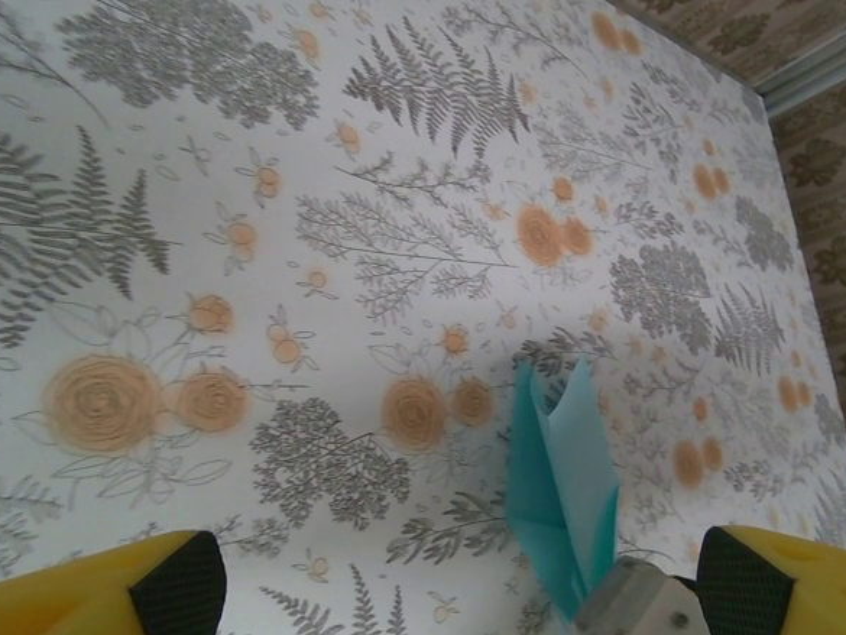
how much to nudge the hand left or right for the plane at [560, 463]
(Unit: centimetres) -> 6.8 right
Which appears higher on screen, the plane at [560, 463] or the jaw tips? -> the plane at [560, 463]
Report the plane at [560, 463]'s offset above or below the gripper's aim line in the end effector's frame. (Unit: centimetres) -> 15.1 down
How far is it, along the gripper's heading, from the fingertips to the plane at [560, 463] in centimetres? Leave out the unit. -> 22.2
